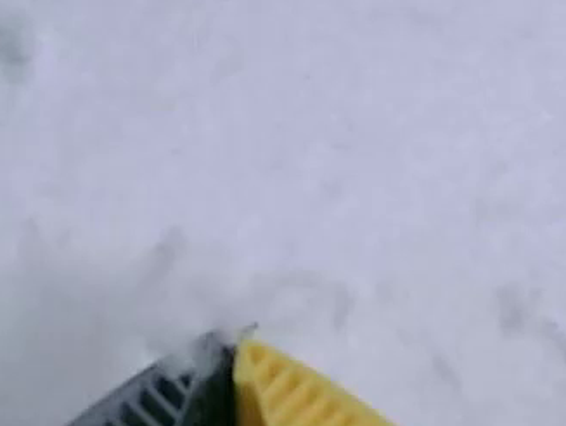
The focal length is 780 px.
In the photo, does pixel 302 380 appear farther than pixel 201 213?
No

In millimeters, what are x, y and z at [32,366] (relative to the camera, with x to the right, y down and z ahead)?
(-49, 30, 152)

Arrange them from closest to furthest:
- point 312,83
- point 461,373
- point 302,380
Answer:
point 302,380 → point 461,373 → point 312,83

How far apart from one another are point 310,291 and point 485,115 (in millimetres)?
58

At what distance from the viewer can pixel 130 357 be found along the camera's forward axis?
0.153 m

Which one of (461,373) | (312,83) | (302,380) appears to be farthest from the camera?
(312,83)

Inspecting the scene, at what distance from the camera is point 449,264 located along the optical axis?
0.536 feet

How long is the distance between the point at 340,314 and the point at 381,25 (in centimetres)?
7.1

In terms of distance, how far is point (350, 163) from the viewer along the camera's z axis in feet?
0.561

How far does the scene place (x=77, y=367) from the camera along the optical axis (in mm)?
152

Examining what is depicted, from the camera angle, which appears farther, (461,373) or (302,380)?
(461,373)

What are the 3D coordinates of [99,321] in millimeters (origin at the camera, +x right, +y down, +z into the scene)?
(-37, 22, 156)

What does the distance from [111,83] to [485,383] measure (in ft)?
0.336

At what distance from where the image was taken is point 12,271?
158 mm

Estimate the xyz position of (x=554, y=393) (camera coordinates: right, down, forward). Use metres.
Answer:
(0.053, 0.036, 0.155)

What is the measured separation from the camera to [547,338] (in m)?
0.159

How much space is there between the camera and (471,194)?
0.169m

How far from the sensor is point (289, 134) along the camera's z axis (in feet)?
0.567

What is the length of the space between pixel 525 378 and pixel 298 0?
0.325ft

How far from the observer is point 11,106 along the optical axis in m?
0.172

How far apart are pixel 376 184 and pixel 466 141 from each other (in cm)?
2.3

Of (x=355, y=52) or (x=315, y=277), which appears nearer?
(x=315, y=277)
